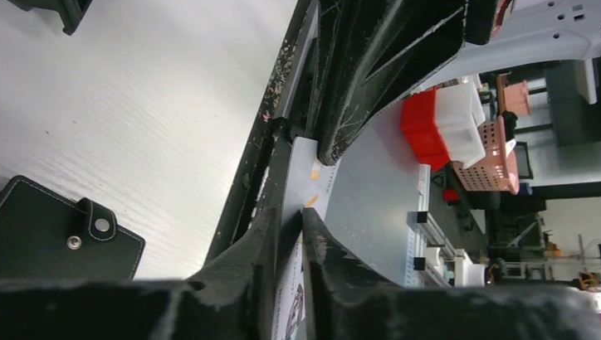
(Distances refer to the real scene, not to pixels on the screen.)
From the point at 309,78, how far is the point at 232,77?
15.0cm

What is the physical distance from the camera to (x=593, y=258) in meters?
3.67

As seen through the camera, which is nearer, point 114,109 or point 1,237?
point 1,237

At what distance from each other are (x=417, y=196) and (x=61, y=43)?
780 mm

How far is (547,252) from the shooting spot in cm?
386.9

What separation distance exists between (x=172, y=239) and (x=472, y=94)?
685mm

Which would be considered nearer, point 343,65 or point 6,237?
point 343,65

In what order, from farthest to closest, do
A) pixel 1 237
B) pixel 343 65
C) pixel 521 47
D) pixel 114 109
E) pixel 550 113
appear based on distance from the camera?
pixel 550 113, pixel 521 47, pixel 114 109, pixel 1 237, pixel 343 65

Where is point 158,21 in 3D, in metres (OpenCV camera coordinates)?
(-0.134, -0.140, 0.332)

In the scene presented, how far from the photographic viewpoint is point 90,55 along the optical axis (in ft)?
0.91

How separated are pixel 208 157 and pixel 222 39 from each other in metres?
0.14

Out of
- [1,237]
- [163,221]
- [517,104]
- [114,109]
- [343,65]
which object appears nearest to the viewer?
[343,65]

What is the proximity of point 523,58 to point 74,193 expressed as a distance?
439 mm

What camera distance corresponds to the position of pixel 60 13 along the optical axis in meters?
0.23

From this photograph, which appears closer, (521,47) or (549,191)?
(521,47)

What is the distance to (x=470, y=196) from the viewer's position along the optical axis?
1420 millimetres

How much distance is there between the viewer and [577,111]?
334.7 centimetres

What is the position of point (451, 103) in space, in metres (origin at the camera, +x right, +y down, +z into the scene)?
(0.321, -0.143, 0.767)

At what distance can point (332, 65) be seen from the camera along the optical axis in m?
0.13

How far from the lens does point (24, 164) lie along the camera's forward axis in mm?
233

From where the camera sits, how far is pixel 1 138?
22.3 centimetres

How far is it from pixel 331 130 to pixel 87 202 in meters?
0.20

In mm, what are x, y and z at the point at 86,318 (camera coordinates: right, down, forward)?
(-18, 13, 30)
